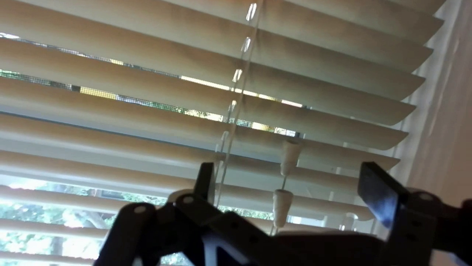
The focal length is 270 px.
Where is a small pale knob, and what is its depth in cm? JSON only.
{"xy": [282, 195], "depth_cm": 19.4}
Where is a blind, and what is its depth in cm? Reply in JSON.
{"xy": [249, 75], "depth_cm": 17.2}
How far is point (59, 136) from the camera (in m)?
0.163
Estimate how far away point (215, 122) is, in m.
0.176
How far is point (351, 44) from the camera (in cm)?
17.9
